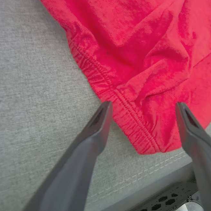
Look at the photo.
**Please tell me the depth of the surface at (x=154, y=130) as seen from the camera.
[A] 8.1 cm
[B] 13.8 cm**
B

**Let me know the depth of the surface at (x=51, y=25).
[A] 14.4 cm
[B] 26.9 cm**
A

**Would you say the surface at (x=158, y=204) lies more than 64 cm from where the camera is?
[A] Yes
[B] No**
B

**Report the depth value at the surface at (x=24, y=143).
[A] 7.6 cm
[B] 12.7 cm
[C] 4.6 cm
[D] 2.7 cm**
B

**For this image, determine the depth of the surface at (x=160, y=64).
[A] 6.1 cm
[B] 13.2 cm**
B

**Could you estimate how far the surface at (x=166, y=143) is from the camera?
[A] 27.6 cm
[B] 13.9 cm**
B

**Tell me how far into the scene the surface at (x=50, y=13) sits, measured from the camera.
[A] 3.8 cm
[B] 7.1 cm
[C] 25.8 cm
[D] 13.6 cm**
D

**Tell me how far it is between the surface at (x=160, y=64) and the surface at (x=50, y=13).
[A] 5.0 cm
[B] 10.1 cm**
B

